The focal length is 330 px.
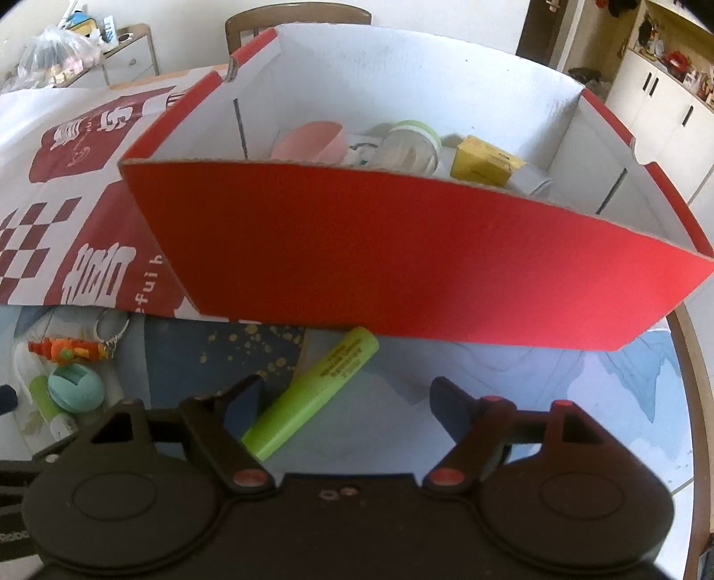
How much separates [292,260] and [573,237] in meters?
0.104

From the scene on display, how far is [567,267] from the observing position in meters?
0.109

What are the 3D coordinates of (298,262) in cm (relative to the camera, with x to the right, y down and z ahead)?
(-2.0, -1.6, 12.7)

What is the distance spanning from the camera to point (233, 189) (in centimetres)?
9.4

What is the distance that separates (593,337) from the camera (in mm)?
162

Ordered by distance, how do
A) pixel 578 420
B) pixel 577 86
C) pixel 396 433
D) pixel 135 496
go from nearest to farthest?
pixel 135 496 < pixel 578 420 < pixel 396 433 < pixel 577 86

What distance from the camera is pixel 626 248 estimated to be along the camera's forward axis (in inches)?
3.61

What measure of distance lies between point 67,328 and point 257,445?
6.48 inches

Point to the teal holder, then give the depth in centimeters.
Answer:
(75, 386), 12.8 centimeters

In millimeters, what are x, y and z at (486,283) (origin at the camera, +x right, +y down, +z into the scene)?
(55, -9, 126)

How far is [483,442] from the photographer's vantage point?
6.8cm

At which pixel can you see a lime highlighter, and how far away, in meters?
(312, 393), 0.150 meters

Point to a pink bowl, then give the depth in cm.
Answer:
(312, 140), 22.4 cm

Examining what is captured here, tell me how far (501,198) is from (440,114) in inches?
8.85

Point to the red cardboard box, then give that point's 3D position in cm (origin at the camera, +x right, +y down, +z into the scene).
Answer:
(401, 267), at (1.9, -1.4, 12.3)

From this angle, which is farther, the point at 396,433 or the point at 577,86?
the point at 577,86

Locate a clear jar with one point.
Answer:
(408,147)

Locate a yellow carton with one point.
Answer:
(482, 164)

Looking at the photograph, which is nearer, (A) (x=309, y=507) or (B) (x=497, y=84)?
(A) (x=309, y=507)

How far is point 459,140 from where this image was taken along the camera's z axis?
27.6 cm

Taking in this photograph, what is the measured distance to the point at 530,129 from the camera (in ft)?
0.819

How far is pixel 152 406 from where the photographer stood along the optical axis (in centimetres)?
15.2

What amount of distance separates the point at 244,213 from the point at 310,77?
0.692 ft
